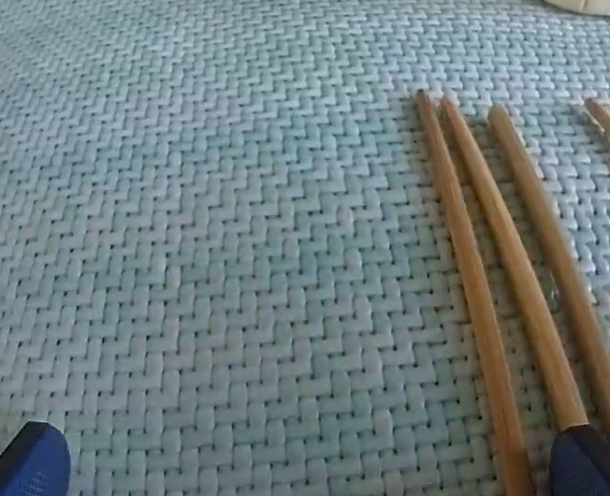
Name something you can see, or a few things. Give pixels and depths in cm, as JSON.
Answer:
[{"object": "table", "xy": [124, 113], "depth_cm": 18.5}]

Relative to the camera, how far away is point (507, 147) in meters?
0.16

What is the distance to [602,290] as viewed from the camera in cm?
13.7

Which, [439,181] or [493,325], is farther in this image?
[439,181]

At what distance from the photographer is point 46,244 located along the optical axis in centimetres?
15.5

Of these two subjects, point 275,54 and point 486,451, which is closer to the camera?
point 486,451

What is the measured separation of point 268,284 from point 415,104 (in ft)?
0.26

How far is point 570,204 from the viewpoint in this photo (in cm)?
15.4

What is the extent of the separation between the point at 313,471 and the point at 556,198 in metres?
0.10

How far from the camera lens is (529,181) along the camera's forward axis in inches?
6.08

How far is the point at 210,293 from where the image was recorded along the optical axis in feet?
0.47

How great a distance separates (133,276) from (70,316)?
0.02m

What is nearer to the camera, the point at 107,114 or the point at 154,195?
the point at 154,195

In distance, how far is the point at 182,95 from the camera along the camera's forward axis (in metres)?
0.19

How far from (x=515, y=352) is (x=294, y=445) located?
0.184 feet

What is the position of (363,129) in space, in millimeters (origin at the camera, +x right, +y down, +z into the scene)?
(18, -36, 174)

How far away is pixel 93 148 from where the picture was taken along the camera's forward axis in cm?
17.6

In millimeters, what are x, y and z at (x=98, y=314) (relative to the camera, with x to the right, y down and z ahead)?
(-53, 17, 141)
